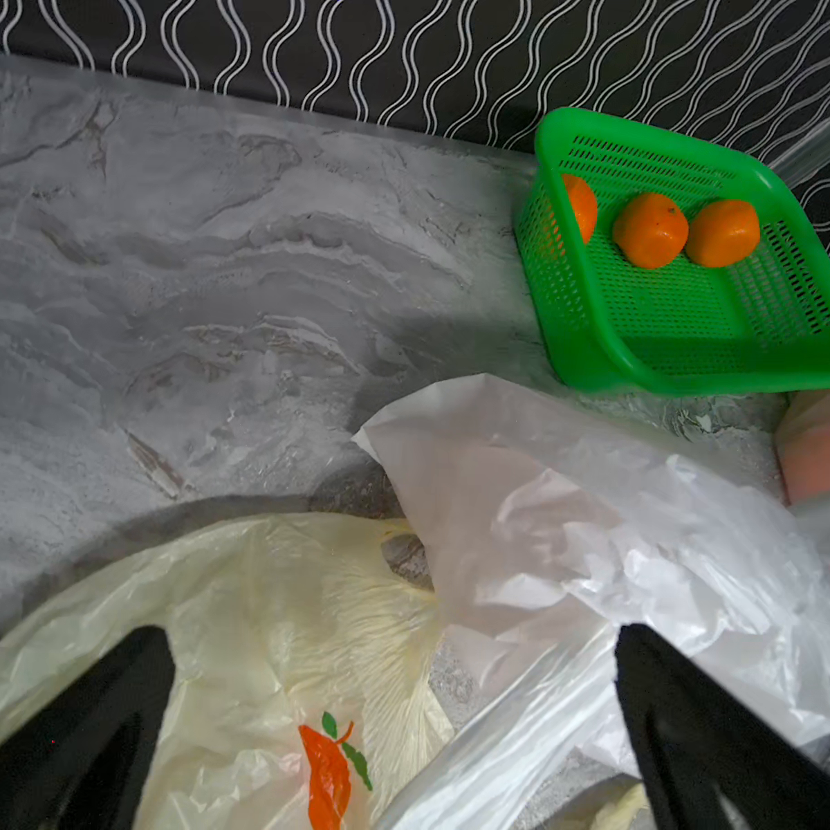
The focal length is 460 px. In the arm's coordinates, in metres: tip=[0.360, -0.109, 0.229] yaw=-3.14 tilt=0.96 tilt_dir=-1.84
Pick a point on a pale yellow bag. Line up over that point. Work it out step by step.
Pale yellow bag: pixel (247, 646)
Where the gripper would land: (276, 637)
Offset right in the picture: about -0.015 m
Offset up in the picture: about -0.003 m
Picture right, in the arm's axes = (cos(yaw), sin(yaw)) = (cos(-3.14), sin(-3.14)) = (-1.000, -0.002)
Picture up, in the arm's axes = (-sin(yaw), cos(yaw)) = (0.002, -1.000)
Move = offset right * picture right + offset up * picture up = -0.015 * (-1.000, -0.002) + (-0.003) * (0.002, -1.000) = (0.015, 0.003) m
Target = tip + move = (0.360, -0.109) + (0.015, 0.003) = (0.375, -0.106) m
Distance to move = sqrt(0.015^2 + 0.003^2) = 0.015 m
Lined up already (within 0.02 m)? 0.015 < 0.02, so yes
